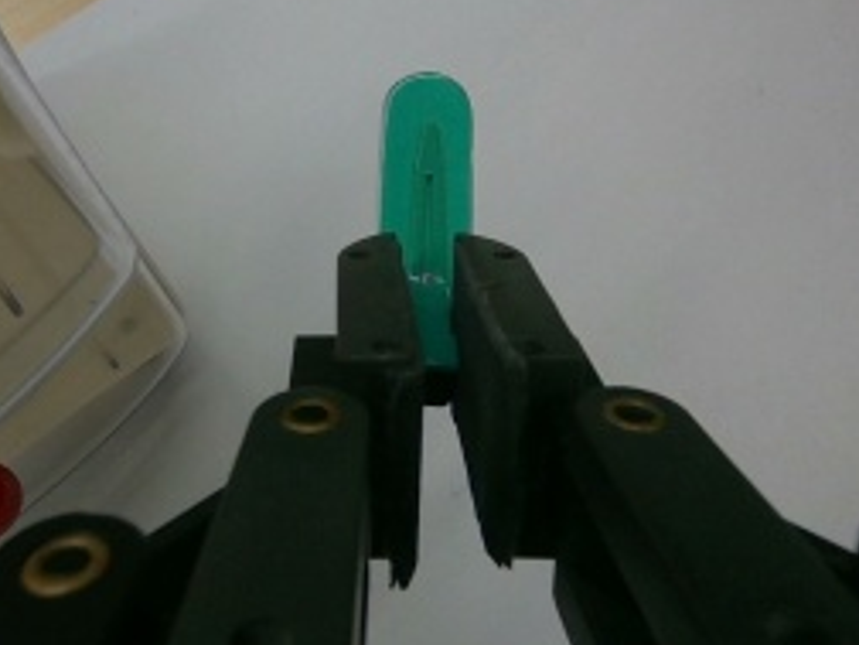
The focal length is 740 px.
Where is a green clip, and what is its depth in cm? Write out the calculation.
Position in the image: (427, 104)
Opposite edges: (383, 220), (468, 220)
Apparent span = 468 − 383 = 85 px
Actual span ≈ 1.5 cm
Distance = focal length × actual span / apparent span = 740 × 1.5 / 85 = 13.1 cm
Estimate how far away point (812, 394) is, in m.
0.212
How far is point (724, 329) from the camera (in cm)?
22.5
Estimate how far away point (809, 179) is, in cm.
25.0
